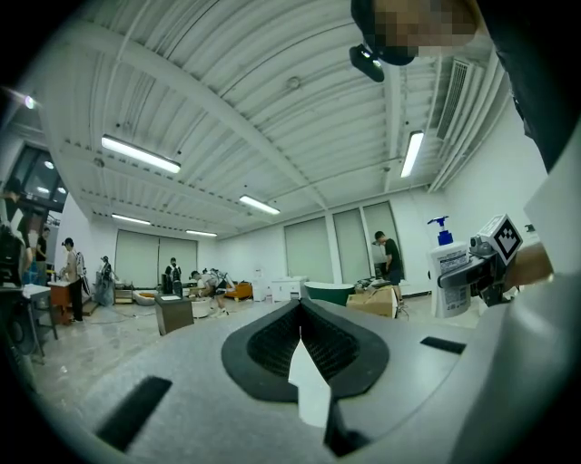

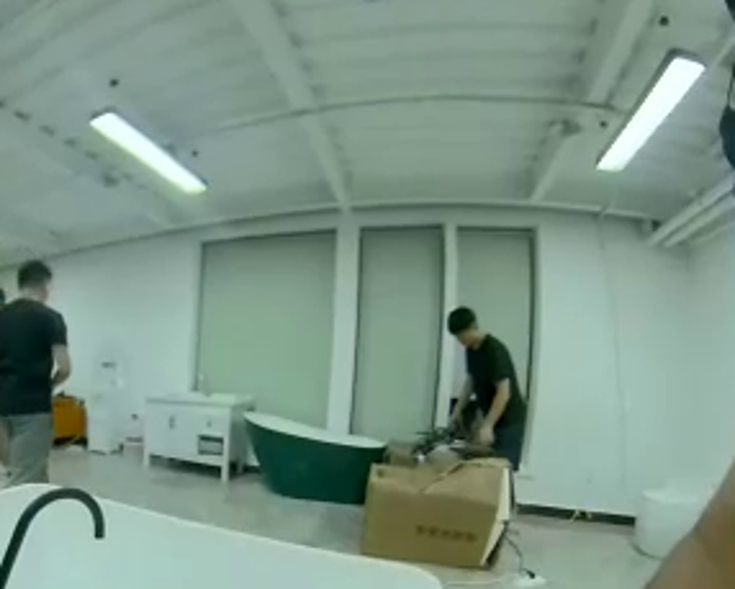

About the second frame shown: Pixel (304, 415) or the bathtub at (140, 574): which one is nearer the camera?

bathtub at (140, 574)

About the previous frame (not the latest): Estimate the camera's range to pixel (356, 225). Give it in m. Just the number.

3.65

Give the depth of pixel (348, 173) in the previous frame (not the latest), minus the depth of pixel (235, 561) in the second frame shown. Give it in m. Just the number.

1.44

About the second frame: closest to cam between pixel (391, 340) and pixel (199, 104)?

pixel (199, 104)

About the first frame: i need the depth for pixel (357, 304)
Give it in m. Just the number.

1.97

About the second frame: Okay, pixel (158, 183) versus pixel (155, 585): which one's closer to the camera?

pixel (155, 585)

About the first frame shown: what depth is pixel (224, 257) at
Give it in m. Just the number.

5.98

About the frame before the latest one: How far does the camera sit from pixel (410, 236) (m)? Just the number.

2.84

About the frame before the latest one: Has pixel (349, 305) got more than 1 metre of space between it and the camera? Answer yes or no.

Yes.

